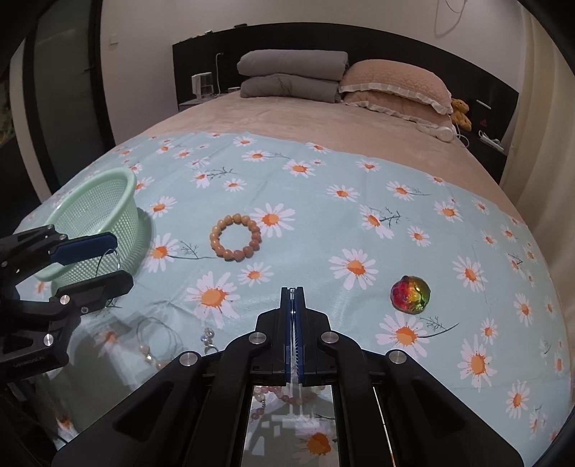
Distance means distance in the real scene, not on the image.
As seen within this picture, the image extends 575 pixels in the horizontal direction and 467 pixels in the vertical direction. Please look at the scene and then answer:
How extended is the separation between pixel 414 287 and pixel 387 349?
72mm

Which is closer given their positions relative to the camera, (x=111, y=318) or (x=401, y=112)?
(x=111, y=318)

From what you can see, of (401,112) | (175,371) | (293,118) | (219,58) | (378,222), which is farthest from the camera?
(219,58)

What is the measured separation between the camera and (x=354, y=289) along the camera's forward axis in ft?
0.733

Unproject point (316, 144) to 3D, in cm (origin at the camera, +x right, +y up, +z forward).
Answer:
(7.2, 23.2, 50.1)

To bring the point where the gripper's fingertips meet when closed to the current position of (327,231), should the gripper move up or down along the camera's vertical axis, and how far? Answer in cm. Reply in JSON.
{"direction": "up", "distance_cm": 4.7}

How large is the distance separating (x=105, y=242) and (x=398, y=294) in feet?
0.901

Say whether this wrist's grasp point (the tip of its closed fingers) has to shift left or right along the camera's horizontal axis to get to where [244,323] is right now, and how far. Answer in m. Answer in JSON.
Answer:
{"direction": "left", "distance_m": 0.041}

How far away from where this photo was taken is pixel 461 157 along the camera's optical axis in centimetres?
61.3

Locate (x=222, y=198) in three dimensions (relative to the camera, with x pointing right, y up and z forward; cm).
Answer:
(-9.8, 6.2, 32.5)

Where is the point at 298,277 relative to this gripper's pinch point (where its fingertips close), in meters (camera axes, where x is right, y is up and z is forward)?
(0.011, -0.004, 0.105)

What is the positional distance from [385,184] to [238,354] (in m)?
0.398

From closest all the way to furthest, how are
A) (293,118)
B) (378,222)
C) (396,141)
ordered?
(378,222)
(396,141)
(293,118)

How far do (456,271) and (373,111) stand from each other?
41.58 inches

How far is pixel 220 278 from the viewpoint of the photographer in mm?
231

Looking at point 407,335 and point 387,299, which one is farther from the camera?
point 387,299

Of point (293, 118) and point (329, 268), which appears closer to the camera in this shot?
point (329, 268)

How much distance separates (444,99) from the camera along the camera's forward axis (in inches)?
30.44

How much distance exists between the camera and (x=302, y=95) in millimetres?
1050

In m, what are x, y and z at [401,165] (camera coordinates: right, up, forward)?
(0.271, 0.176, 0.451)

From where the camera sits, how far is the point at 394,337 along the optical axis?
0.599 ft

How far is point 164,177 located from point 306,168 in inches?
10.99

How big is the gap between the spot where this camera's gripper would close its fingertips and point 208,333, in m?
0.107

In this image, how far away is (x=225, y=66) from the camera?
1349mm

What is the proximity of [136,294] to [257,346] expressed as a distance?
0.210 meters

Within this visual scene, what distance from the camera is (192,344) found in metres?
0.177

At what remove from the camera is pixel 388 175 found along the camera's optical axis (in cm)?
40.6
